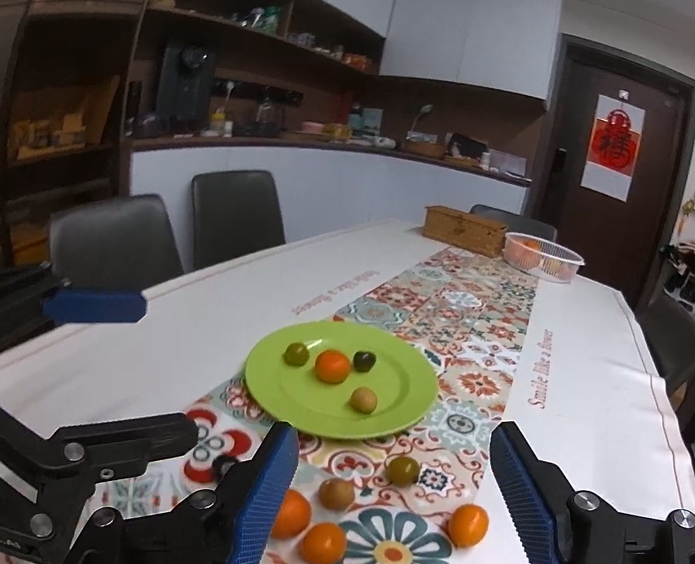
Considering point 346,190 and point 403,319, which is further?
point 346,190

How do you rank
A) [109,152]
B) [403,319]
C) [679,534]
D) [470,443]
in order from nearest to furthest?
[679,534] → [470,443] → [403,319] → [109,152]

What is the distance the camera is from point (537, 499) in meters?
0.071

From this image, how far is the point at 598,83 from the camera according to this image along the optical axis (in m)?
1.741

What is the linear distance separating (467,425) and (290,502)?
221 mm

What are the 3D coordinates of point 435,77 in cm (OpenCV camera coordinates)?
(46.6, -122.2, 187.7)

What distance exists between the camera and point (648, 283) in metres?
1.743

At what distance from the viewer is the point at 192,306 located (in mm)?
557

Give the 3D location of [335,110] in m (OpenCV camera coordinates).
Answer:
(-0.110, -1.182, 2.333)

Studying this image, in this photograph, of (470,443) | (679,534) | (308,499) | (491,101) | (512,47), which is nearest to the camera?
(679,534)

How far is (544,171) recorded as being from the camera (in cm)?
201.1

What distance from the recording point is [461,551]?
0.218m

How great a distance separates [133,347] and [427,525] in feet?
1.363

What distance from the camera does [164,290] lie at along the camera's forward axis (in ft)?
1.952

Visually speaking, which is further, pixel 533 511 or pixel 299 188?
pixel 299 188

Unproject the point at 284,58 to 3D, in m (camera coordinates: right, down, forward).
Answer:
(-0.382, -1.256, 1.761)

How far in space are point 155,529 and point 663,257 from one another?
251.9 cm

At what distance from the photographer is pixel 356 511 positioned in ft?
0.833

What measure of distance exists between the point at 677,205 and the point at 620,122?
25.67 inches

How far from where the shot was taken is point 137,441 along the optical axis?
3.90 inches

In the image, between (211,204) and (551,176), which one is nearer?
(211,204)

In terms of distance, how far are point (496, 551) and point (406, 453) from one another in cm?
13.1

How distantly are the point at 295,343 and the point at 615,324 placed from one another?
76.0 cm
